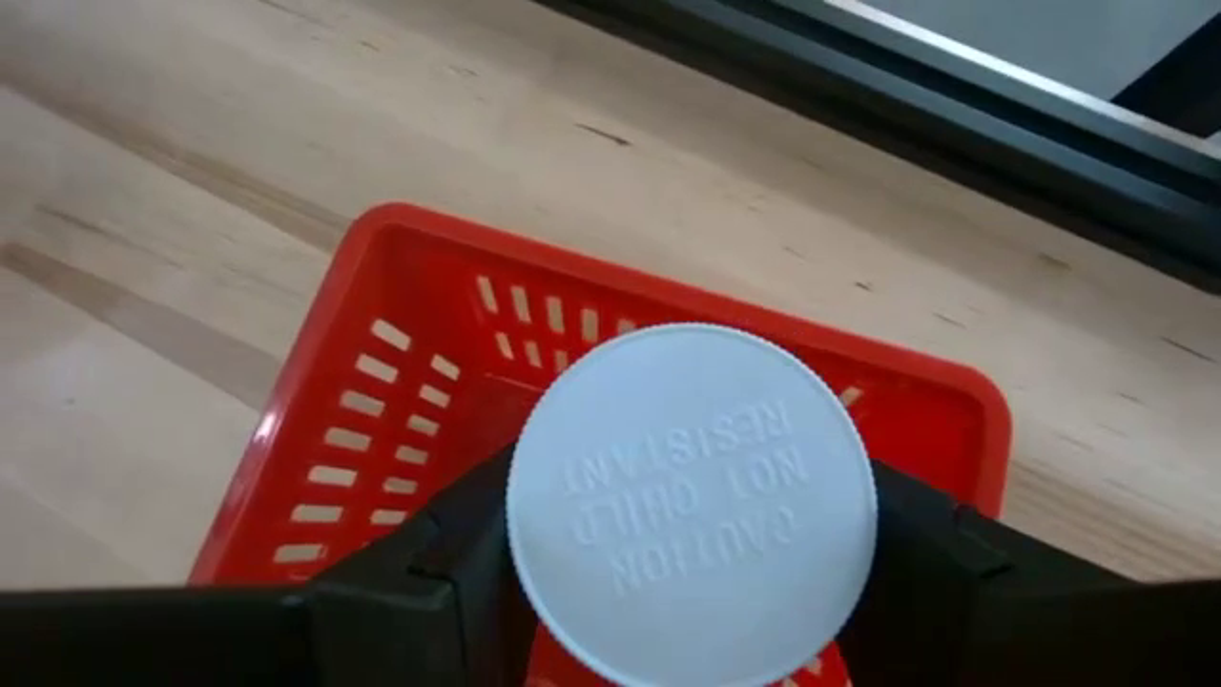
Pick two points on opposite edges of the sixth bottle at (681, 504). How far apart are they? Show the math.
Physical size ≈ 4.6 cm
Edges: (506, 504), (876, 504)
Apparent size = 876 − 506 = 370 px
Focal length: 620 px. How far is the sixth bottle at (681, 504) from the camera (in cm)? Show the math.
Depth = focal length × physical size / apparent size = 620 × 4.6 / 370 = 7.7 cm
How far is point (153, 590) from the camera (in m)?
0.035
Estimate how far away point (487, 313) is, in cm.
12.4
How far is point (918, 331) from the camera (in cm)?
15.7
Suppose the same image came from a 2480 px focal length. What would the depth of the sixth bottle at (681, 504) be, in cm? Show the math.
Depth = focal length × physical size / apparent size = 2480 × 4.6 / 370 = 30.8 cm
